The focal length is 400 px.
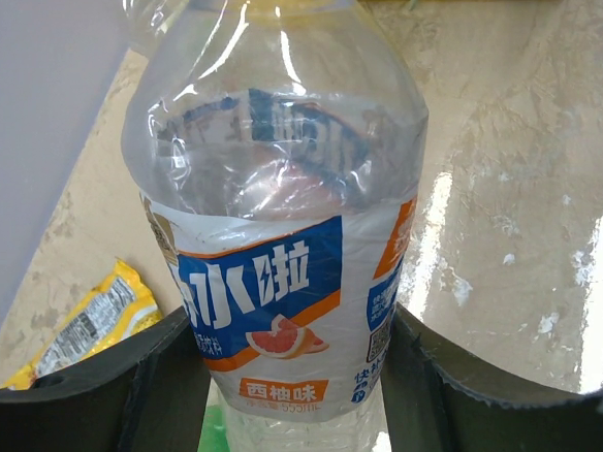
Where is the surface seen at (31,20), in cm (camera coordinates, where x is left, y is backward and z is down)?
(35.2, -54.4, -26.8)

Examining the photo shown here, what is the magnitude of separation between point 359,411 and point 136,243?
1.461ft

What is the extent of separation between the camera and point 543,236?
33.0 cm

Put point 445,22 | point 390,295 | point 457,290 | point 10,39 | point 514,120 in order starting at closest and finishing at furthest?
point 390,295, point 457,290, point 514,120, point 445,22, point 10,39

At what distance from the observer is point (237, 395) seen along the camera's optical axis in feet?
0.358

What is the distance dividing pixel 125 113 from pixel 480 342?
1.830 ft

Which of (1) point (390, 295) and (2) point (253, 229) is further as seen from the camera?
(1) point (390, 295)

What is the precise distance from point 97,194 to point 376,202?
0.575 m

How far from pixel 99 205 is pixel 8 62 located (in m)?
0.206

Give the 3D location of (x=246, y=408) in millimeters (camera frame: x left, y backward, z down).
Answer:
(15, -112, 51)

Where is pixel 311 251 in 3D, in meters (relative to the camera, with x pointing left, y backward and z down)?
(-0.002, -0.078, 0.005)

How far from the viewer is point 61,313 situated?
0.517 meters

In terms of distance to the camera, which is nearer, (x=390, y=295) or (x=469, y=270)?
(x=390, y=295)

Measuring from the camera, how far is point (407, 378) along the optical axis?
9.8 centimetres

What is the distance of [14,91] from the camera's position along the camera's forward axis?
537mm

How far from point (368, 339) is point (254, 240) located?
4.2 centimetres

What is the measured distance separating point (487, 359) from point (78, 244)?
512 mm

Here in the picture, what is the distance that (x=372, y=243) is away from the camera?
0.260 ft

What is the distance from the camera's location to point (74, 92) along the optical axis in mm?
603

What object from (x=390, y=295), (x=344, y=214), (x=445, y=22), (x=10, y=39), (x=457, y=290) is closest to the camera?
(x=344, y=214)

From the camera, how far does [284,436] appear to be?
0.127 metres

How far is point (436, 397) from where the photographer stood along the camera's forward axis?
75mm

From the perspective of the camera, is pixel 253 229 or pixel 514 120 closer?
pixel 253 229
